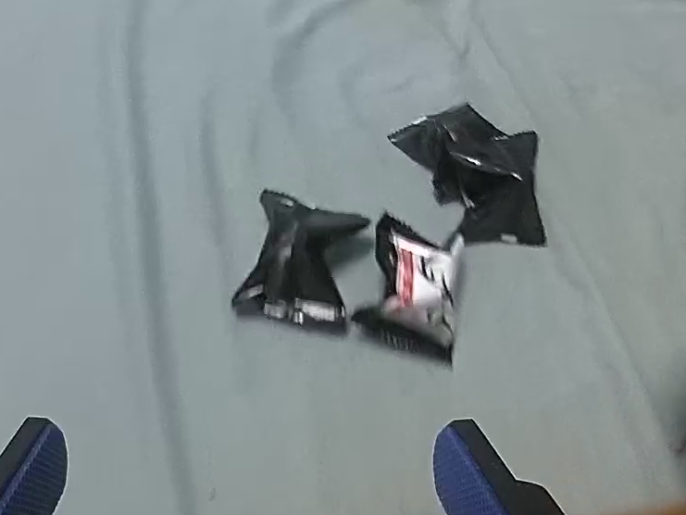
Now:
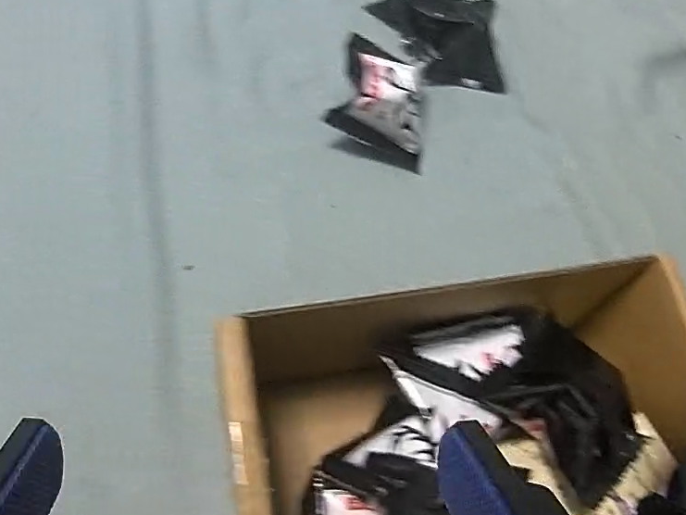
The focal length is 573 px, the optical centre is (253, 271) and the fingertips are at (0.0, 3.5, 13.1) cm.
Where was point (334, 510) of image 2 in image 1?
out of view
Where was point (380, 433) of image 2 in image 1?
out of view
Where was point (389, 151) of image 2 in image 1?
[421, 347]
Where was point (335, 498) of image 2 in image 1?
out of view
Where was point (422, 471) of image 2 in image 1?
out of view
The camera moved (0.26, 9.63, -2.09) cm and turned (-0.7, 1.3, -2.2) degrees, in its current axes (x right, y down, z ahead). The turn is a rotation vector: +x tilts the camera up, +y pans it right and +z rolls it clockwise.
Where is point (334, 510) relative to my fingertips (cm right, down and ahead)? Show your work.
In image 1: out of view, so can't triangulate
Depth by eye ~ 18.2 cm
Right of the camera ~ 2.8 cm
Down from the camera ~ 8.2 cm
From the fingertips = (right, down, depth) - fingertips = (2.8, 8.2, 18.2) - (0.0, 3.5, 13.1) = (2.8, 4.7, 5.1) cm
Between the fingers? no
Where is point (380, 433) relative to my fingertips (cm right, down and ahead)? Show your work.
In image 1: out of view, so can't triangulate
Depth by eye ~ 19.9 cm
Right of the camera ~ 4.7 cm
Down from the camera ~ 5.9 cm
From the fingertips = (right, down, depth) - fingertips = (4.7, 5.9, 19.9) - (0.0, 3.5, 13.1) = (4.7, 2.4, 6.8) cm
Between the fingers? no
